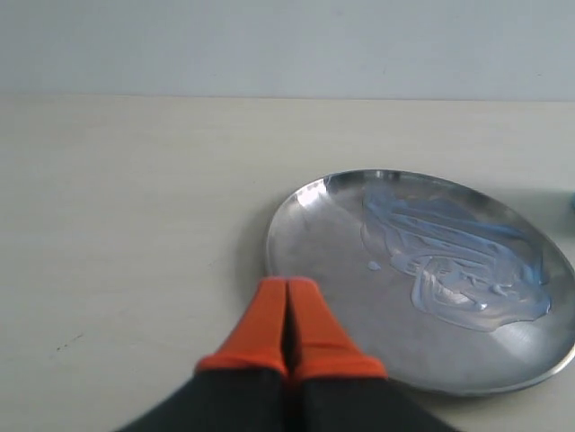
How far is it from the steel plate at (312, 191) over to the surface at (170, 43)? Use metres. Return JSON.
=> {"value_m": 0.324}
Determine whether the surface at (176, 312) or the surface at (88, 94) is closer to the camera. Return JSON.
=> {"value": "surface at (176, 312)"}
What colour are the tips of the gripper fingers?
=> Orange-red.
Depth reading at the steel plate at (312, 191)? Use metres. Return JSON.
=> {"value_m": 0.453}
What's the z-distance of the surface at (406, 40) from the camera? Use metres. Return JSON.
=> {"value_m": 0.644}
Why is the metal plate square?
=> It isn't square; it's round.
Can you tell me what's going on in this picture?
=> A shiny round metal plate rests on a pale tabletop, with a glossy, translucent bluish substance smeared over part of it. The orange-tipped fingers of a gripper reach in from the bottom of the view. Behind the table is a plain, light blue-grey surface.
